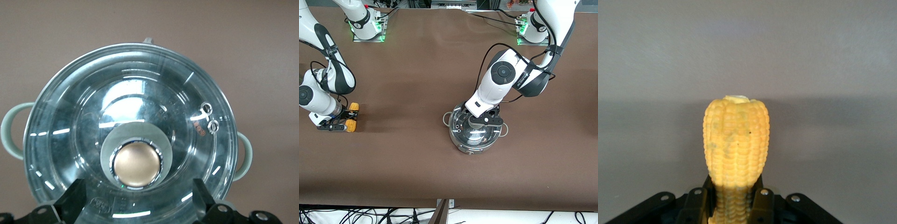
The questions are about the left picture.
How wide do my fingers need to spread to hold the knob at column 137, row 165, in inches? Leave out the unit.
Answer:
1.5
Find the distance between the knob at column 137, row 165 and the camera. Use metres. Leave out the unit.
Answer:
0.147
